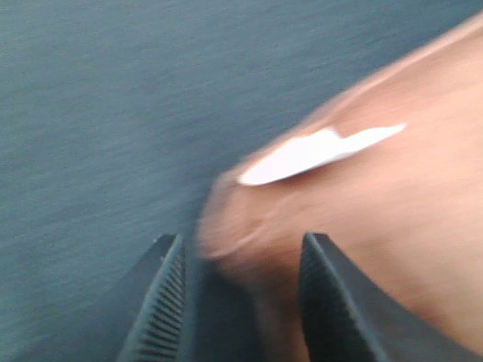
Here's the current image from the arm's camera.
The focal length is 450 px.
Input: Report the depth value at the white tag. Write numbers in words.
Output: Sixteen centimetres
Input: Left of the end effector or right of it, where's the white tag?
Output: Right
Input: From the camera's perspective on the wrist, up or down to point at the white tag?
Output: Up
